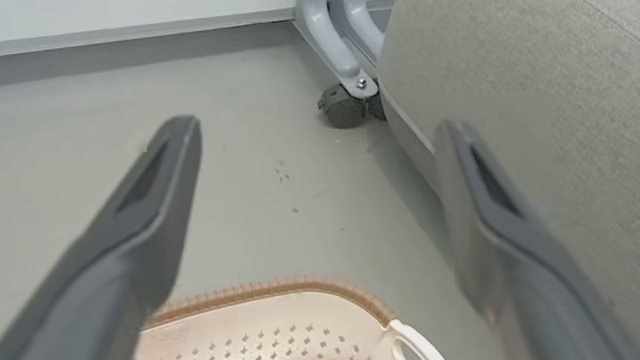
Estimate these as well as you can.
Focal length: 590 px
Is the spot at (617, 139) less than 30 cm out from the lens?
no
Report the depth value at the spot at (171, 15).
approximately 77.5 cm
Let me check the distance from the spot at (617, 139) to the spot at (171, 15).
approximately 57.5 cm
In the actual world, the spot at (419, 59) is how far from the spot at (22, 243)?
approximately 44.9 cm
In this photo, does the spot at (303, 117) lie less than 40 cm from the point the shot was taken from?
no
